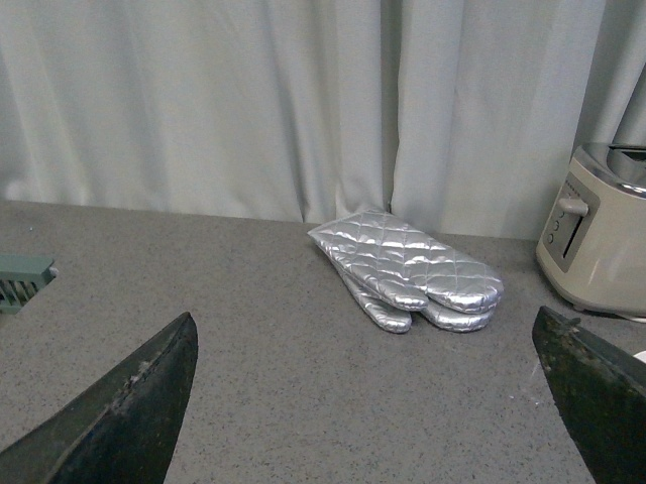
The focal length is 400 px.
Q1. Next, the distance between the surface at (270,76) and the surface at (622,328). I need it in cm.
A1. 57.8 cm

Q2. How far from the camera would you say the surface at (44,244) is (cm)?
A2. 63.3 cm

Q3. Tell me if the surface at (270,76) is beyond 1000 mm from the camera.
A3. no

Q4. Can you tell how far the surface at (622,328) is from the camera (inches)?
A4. 20.0 in

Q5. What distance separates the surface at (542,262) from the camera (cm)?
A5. 57.9 cm

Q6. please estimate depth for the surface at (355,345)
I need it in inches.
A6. 18.6 in

